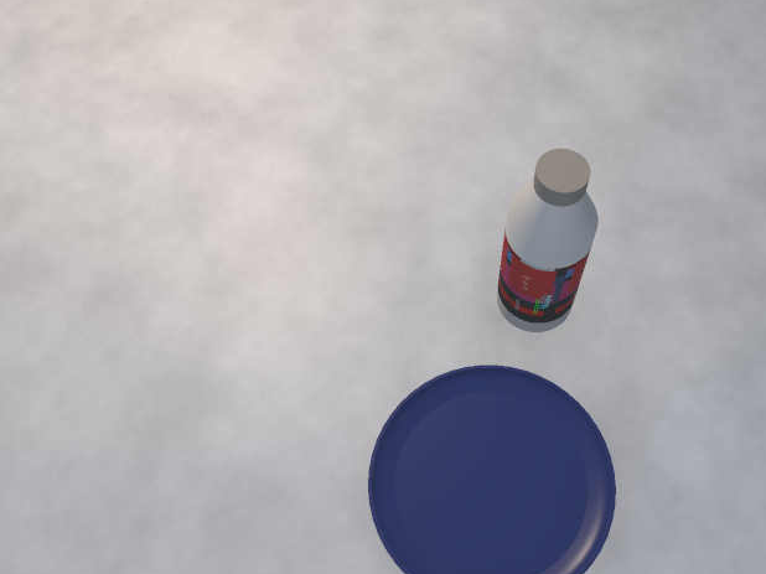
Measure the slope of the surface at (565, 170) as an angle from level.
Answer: about 0 deg
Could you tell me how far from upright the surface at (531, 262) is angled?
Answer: about 0 deg
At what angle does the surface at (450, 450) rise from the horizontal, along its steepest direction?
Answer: about 0 deg
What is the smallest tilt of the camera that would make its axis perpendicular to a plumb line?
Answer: about 61 deg
